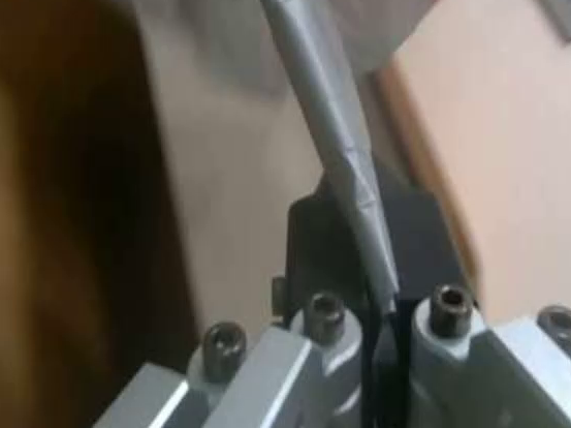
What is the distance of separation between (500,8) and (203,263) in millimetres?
520

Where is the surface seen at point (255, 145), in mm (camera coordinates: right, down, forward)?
(-21, -36, 351)

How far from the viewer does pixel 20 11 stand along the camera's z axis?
53.3 cm

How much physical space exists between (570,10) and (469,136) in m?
0.18

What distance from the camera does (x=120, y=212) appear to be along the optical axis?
0.72 meters

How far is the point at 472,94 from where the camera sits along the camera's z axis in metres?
0.64

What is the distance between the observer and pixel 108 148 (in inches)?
28.90

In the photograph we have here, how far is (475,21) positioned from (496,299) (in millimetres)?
287

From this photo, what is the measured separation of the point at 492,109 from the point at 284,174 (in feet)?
1.31

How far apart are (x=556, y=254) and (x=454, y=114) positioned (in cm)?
18.0

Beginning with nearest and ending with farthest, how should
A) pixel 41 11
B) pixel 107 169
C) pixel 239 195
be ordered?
pixel 239 195
pixel 41 11
pixel 107 169

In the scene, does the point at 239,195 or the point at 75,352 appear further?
the point at 75,352

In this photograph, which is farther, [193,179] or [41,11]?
[41,11]

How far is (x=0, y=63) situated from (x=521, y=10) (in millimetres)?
647

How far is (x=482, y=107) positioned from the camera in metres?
0.63

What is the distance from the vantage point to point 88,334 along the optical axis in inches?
22.97

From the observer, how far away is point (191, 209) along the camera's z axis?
1.168 feet

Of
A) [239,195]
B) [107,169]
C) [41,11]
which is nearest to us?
[239,195]

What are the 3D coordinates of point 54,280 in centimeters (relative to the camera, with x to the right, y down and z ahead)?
(-25.1, 5.4, 55.9)

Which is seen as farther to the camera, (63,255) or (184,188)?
(63,255)

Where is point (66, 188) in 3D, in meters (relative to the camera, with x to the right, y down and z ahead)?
(-0.270, -0.024, 0.628)

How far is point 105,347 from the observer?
601 mm

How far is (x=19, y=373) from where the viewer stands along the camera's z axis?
0.48 metres
